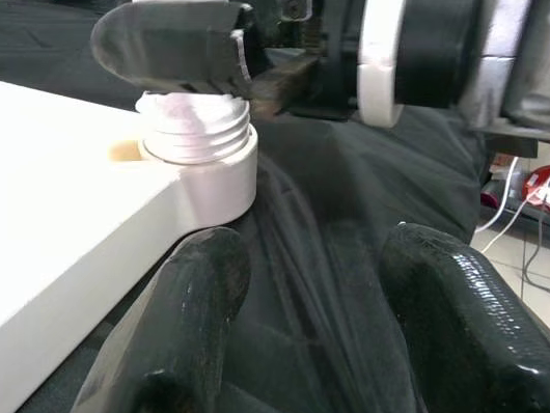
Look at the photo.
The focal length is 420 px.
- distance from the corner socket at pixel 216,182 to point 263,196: 39 mm
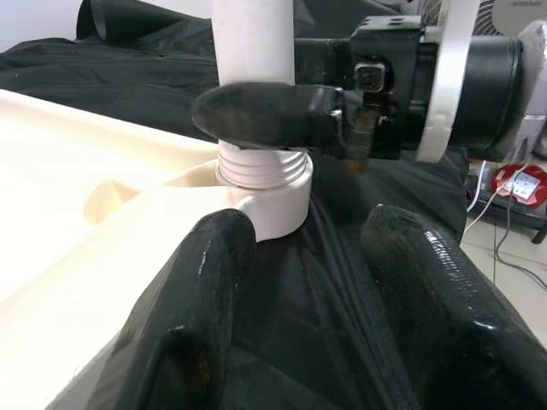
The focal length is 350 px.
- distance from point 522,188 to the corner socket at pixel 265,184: 1097 mm
